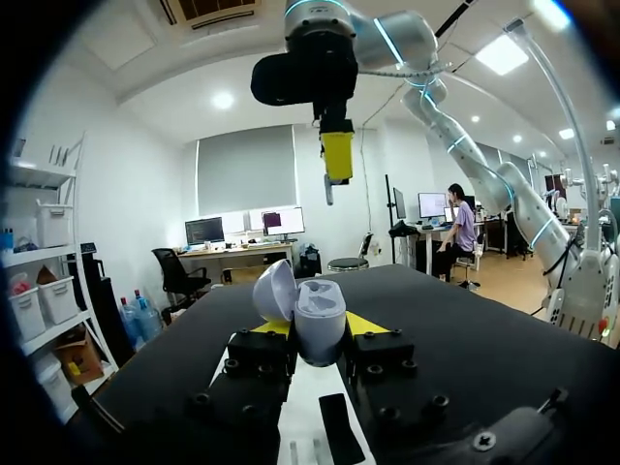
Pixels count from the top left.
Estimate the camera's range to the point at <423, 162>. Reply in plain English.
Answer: The distance from the camera to the point at <423, 162> comes out to 2.89 metres.
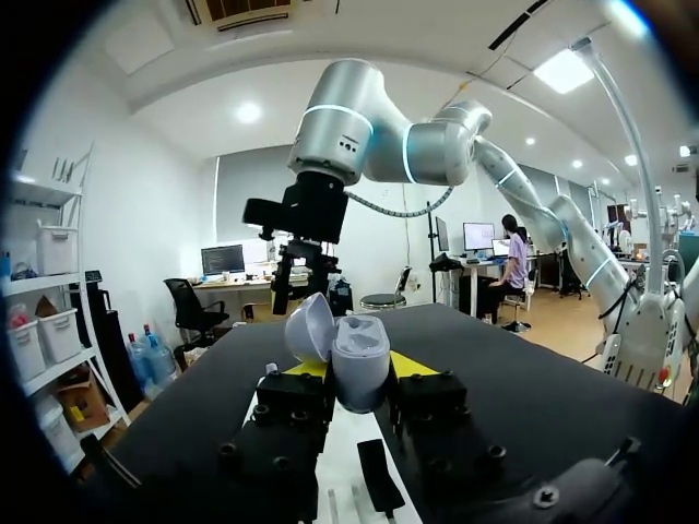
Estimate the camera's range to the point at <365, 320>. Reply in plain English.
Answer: The distance from the camera to the point at <365, 320> comes out to 0.12 metres.
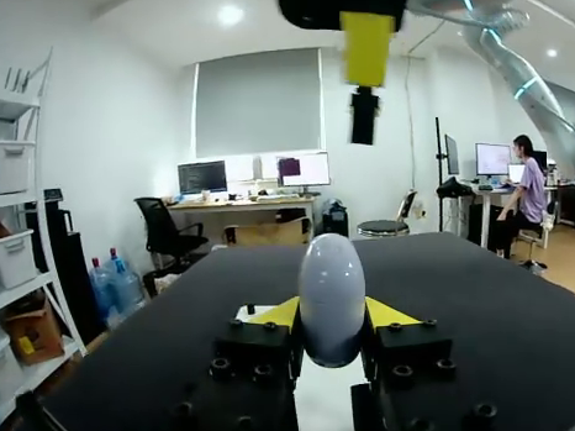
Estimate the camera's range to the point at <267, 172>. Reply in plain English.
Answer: The distance from the camera to the point at <267, 172> comes out to 2.97 metres.
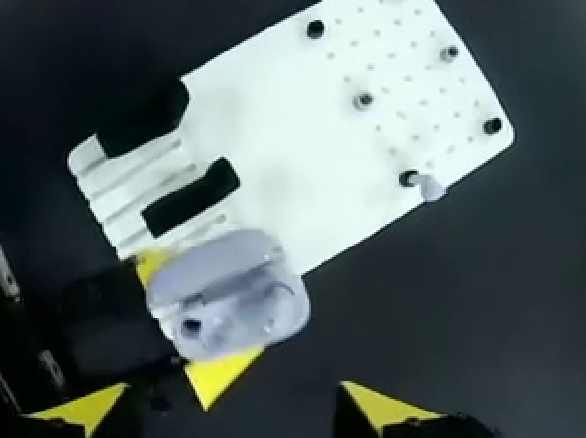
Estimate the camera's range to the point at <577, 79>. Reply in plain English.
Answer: The distance from the camera to the point at <577, 79> comes out to 0.29 metres.
